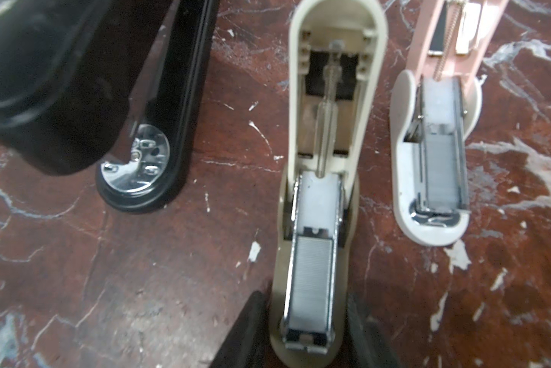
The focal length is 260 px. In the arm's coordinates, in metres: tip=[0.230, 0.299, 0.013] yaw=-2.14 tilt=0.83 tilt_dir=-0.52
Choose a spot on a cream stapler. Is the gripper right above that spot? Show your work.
Cream stapler: at (314, 243)
Where the gripper would land: (299, 303)
Offset right in the image ~ 0.006 m
Offset up in the image ~ 0.019 m
Image right, in the arm's axes = (cos(yaw), sin(yaw)) = (cos(-2.14), sin(-2.14)) = (-0.539, -0.842)
Image up, in the arm's axes = (-sin(yaw), cos(yaw)) = (0.842, -0.539)
Move = offset right * image right + offset up * image up = 0.006 * (-0.539, -0.842) + 0.019 * (0.842, -0.539) = (0.013, -0.015) m
Target = tip + move = (0.230, 0.299) + (0.013, -0.015) = (0.243, 0.284) m
Length of the move = sqrt(0.013**2 + (-0.015)**2) = 0.01985 m
Lined up (within 0.02 m)? 0.01985 < 0.02, so yes
